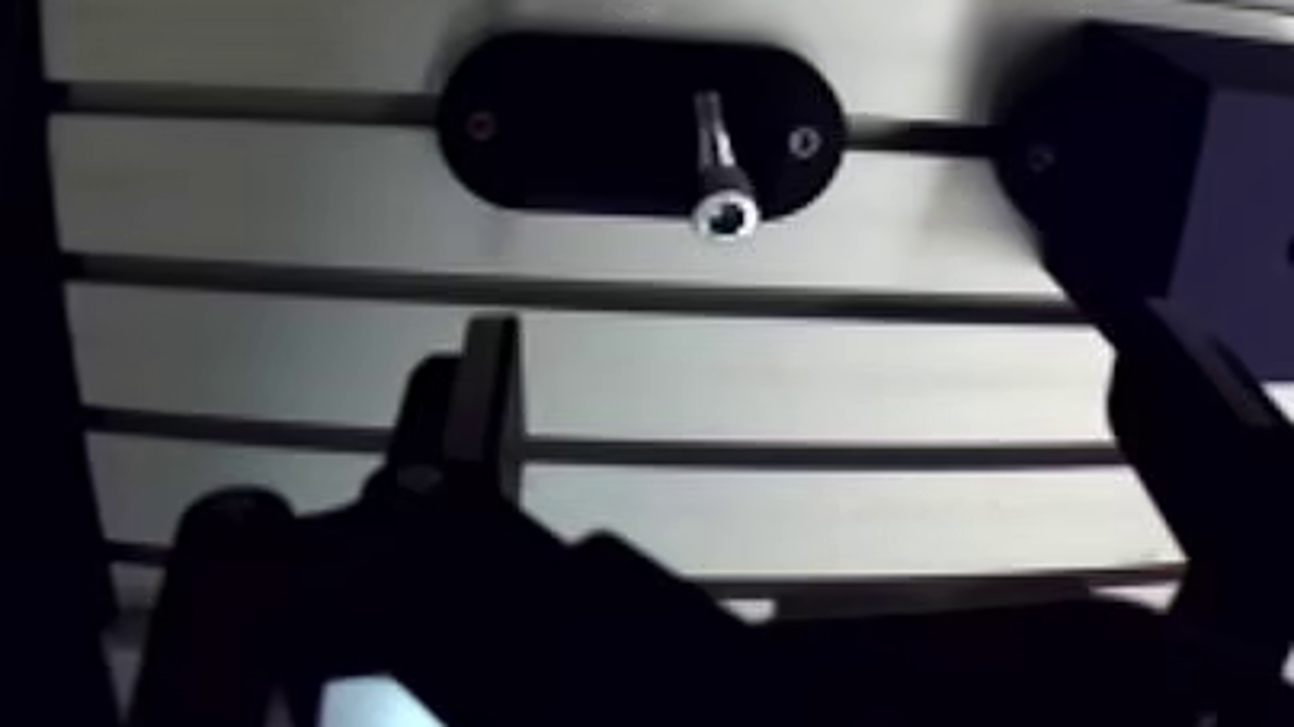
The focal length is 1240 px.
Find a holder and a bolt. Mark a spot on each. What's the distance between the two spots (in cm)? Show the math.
Holder: at (568, 120), depth ~ 30.6 cm
Bolt: at (715, 174), depth ~ 27.5 cm
Offset in the image plane ~ 3.7 cm
Depth offset = 30.6 - 27.5 = 3.1 cm
Distance = sqrt(offset in the image plane**2 + depth offset**2) = sqrt(3.7**2 + 3.1**2) = 4.8 cm
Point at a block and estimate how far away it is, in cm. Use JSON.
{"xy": [1225, 193], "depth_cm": 25.8}
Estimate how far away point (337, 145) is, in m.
0.320
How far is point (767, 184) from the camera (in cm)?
31.3
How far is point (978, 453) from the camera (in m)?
0.365
